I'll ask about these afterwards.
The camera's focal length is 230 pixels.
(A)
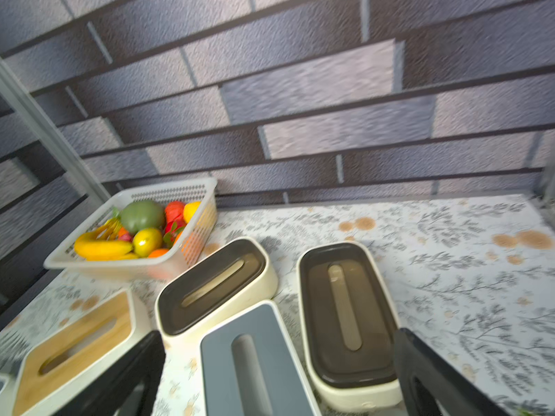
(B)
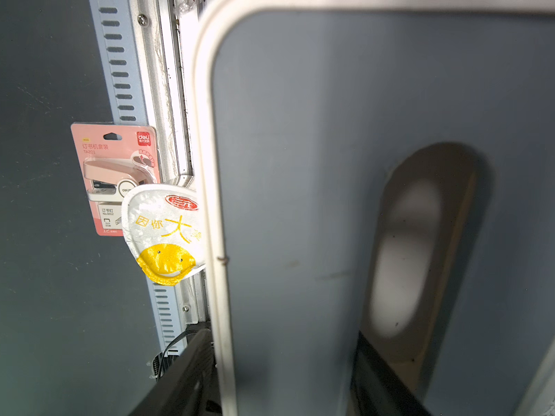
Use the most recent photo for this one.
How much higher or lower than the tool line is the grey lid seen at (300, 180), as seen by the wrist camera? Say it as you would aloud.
Seven centimetres up

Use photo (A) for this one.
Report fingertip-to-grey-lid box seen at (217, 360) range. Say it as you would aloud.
Twenty-seven centimetres

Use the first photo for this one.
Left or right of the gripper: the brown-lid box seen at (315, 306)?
Right

